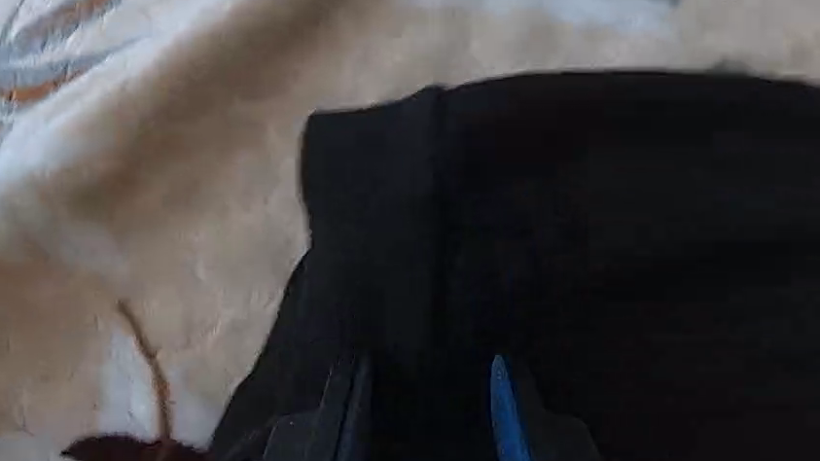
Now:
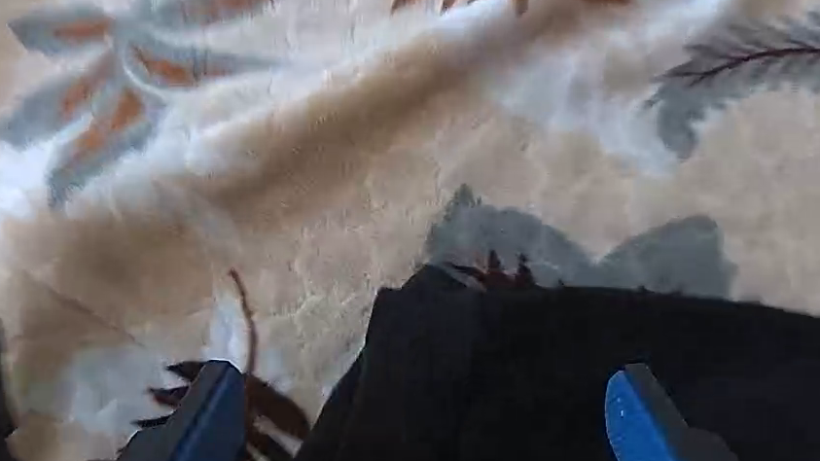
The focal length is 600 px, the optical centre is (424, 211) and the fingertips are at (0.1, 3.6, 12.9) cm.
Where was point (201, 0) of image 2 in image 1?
[59, 15]
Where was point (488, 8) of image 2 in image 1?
out of view
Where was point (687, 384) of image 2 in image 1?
[765, 265]
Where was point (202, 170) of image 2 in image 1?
[51, 167]
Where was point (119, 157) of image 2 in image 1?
out of view
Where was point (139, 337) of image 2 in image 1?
[20, 418]
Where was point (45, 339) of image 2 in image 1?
out of view
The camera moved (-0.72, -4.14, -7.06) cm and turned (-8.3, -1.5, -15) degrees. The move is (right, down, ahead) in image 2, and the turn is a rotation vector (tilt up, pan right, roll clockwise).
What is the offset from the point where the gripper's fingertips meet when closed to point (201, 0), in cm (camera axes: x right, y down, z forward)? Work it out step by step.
In image 1: (59, 15)
Lens distortion: too large to triangulate
Estimated depth ≈ 25.5 cm
Right of the camera ≈ -10.4 cm
Down from the camera ≈ -9.9 cm
Offset = (right, down, depth) - fingertips = (-10.4, -9.9, 25.5) - (0.1, 3.6, 12.9) = (-10.5, -13.5, 12.6) cm
If I closed now, would that point be between the fingertips? no
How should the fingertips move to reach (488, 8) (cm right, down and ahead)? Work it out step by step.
In image 1: out of view, so can't triangulate
Estimated depth ≈ 22.1 cm
Right of the camera ≈ 2.5 cm
Down from the camera ≈ -7.8 cm
Offset = (right, down, depth) - fingertips = (2.5, -7.8, 22.1) - (0.1, 3.6, 12.9) = (2.4, -11.4, 9.2) cm
If I closed now, would that point be between the fingertips? no
